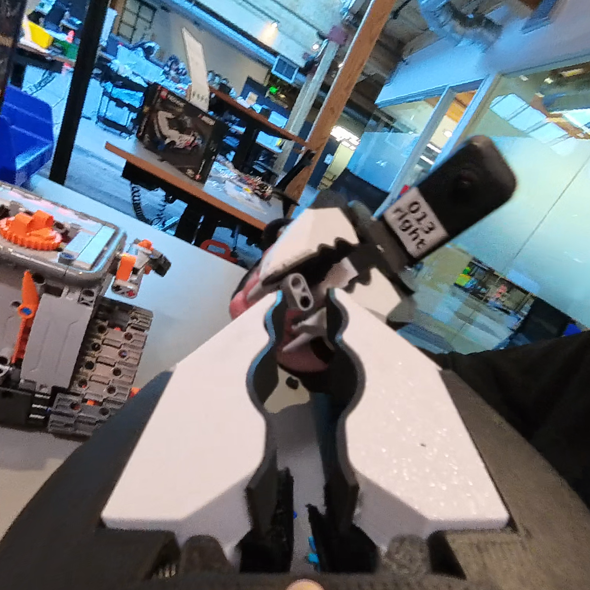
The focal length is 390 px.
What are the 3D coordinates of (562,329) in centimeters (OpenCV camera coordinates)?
(194.8, 28.1, 275.5)

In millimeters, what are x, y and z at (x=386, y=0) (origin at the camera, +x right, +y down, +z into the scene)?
(805, -2472, 3651)

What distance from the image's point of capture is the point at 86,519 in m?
0.061

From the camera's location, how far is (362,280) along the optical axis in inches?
7.90

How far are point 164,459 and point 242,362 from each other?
3.0cm

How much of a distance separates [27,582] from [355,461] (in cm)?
5.2

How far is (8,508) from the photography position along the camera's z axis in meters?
0.198

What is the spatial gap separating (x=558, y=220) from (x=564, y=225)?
69 mm

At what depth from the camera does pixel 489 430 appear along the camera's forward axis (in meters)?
0.074

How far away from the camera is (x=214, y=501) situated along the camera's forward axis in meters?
0.063

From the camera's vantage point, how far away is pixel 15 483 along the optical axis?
21.1cm

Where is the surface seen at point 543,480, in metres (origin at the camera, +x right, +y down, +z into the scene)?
(0.044, 0.033, 0.064)

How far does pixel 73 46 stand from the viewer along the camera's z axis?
11.770 ft

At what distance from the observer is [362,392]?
0.086 m

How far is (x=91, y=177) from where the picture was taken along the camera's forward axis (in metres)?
3.260
